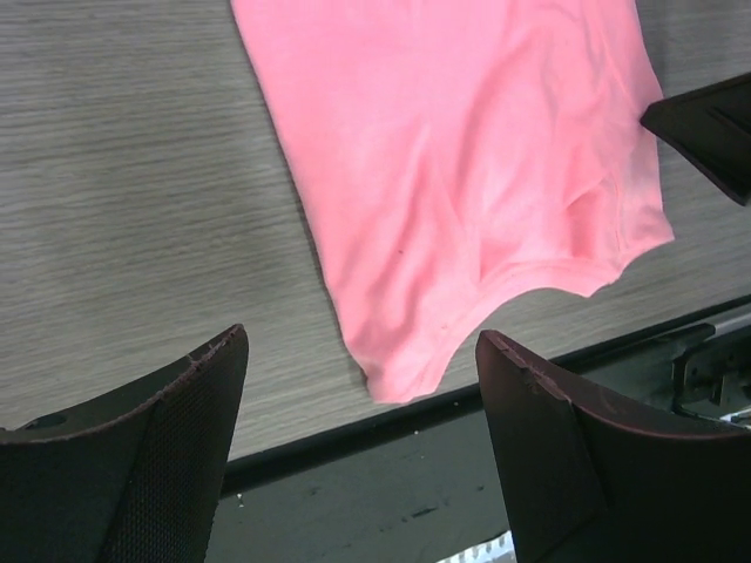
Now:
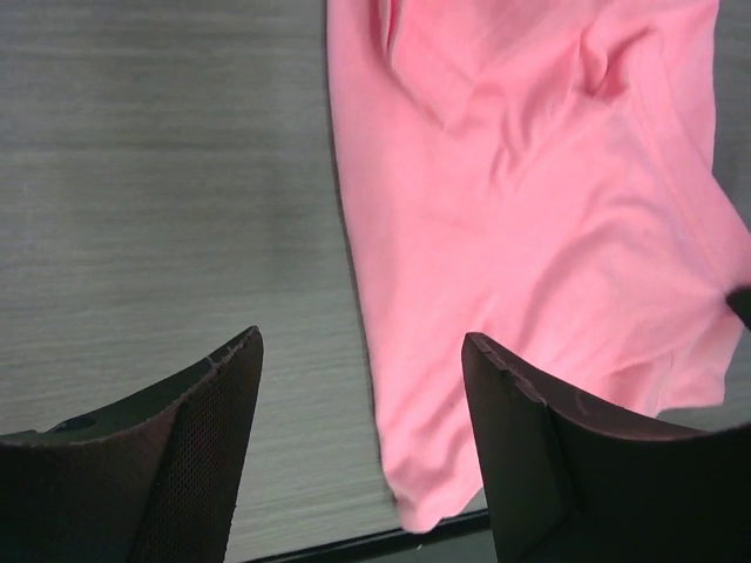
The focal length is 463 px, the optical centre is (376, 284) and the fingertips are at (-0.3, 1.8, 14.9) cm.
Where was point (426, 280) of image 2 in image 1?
[348, 113]
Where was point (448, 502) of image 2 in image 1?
[417, 365]
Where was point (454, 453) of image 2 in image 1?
[413, 305]
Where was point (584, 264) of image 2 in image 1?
[516, 80]
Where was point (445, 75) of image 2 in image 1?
out of view
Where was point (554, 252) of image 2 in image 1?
[482, 73]
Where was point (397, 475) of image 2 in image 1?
[359, 344]
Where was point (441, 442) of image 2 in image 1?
[398, 297]
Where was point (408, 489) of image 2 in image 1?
[372, 355]
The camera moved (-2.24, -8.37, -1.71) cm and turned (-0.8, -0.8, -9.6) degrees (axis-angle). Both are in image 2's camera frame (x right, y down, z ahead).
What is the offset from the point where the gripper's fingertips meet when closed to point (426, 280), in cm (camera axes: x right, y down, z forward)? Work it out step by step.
Same point in image 1: (348, 113)
Lens distortion: small
With the camera's turn undone = (348, 113) rotated by (0.8, 0.8, 9.6) degrees = (384, 104)
Parallax in y = 104 − 280 = -176 px
Pixels from centre = 104 − 284 = -180 px
Depth = (focal length × move down − pixels from centre × move ahead) / parallax = (463 × (-8.37) − (-180) × (-1.71)) / (-176) = (-3875.31 − 307.8) / (-176) = -4183.11 / (-176) = 23.8 cm
Right of the camera = (x − centre x) × depth / focal length = (426 − 376) × 23.8 / 463 = 2.6 cm
Down from the camera = (y − centre y) × depth / focal length = (280 − 284) × 23.8 / 463 = -0.2 cm
From the fingertips = (right, down, depth) − fingertips = (2.6, -0.2, 23.8) − (-0.3, 1.8, 14.9) = (2.9, -2.0, 8.9) cm
Would closing now pinch that exact spot? no
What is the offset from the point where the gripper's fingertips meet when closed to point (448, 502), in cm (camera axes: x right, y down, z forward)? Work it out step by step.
Same point in image 1: (417, 365)
Lens distortion: small
With the camera's turn undone = (417, 365) rotated by (0.8, 0.8, 9.6) degrees = (410, 365)
Parallax in y = 365 − 502 = -137 px
Pixels from centre = 365 − 284 = 81 px
Depth = (focal length × move down − pixels from centre × move ahead) / parallax = (463 × (-8.37) − 81 × (-1.71)) / (-137) = (-3875.31 − (-138.51)) / (-137) = -3736.8 / (-137) = 27.3 cm
Right of the camera ≈ 4.3 cm
Down from the camera ≈ 13.0 cm
From the fingertips = (right, down, depth) − fingertips = (4.3, 13.0, 27.3) − (-0.3, 1.8, 14.9) = (4.6, 11.2, 12.4) cm
Would closing now pinch that exact spot? no
